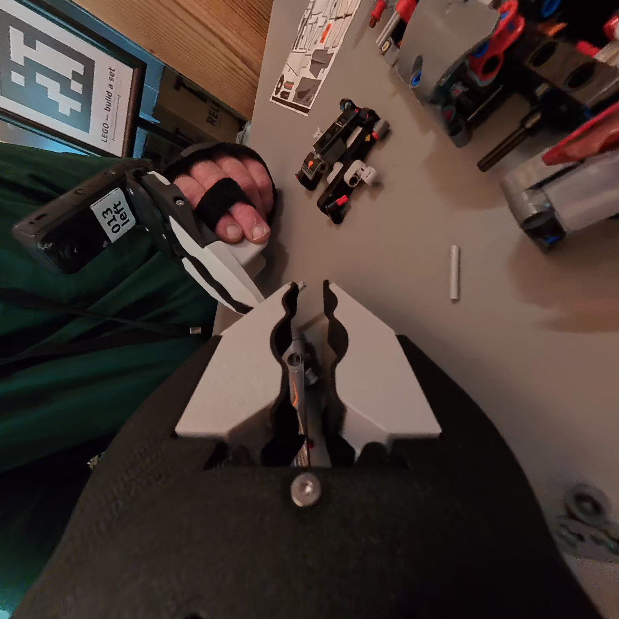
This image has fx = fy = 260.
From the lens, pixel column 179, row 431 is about 0.06 metres away.
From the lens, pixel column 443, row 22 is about 0.08 metres away.
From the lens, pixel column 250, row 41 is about 0.57 metres away.
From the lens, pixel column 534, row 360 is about 0.09 metres away.
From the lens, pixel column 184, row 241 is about 0.20 metres away.
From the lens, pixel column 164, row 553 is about 0.04 metres away.
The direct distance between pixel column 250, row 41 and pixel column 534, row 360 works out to 0.79 metres.
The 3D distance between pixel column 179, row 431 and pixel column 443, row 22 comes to 0.14 metres.
